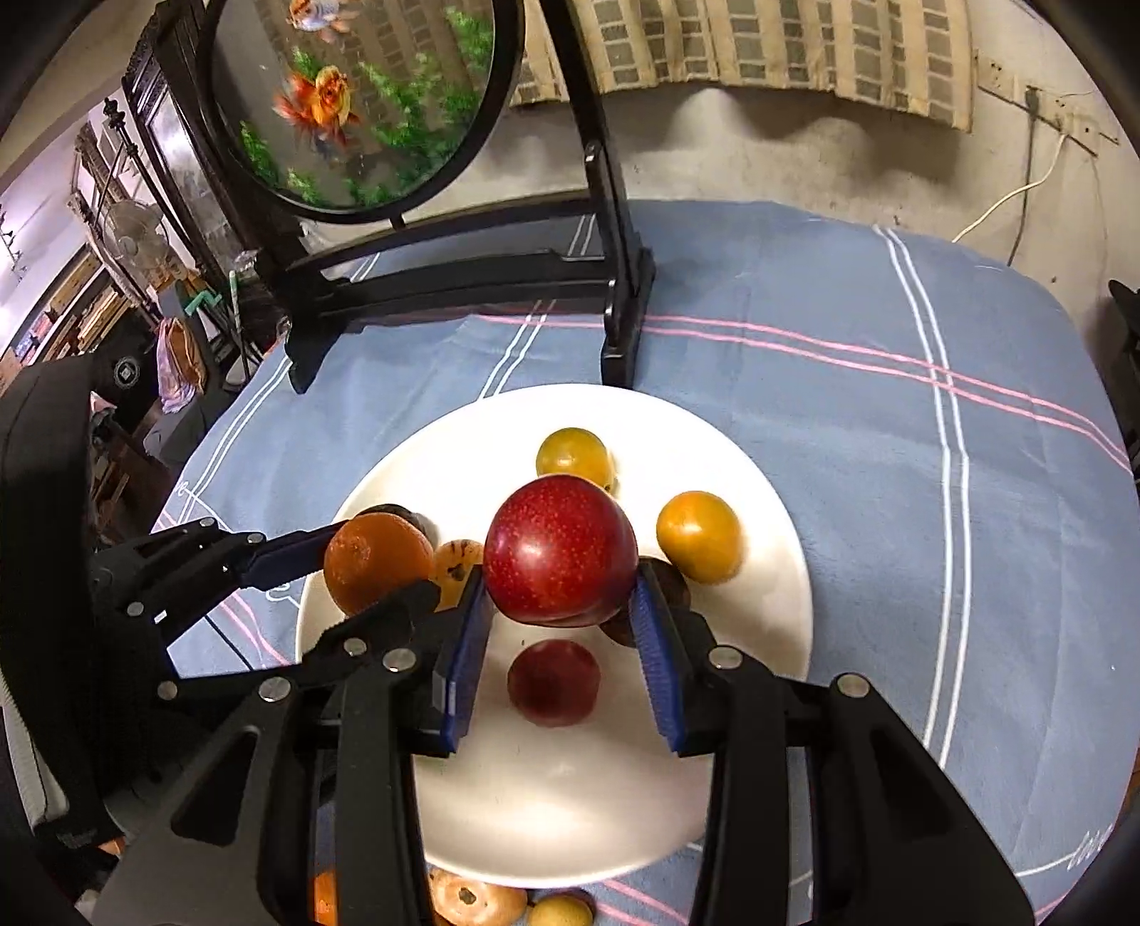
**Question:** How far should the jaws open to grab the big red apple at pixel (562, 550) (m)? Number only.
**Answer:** 0.040

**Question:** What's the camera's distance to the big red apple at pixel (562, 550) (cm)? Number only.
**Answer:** 9.9

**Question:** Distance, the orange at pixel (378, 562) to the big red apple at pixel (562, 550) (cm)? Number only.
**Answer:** 8.3

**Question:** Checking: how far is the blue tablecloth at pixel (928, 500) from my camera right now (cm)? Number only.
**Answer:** 16.9

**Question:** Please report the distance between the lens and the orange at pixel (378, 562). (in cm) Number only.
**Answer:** 14.6

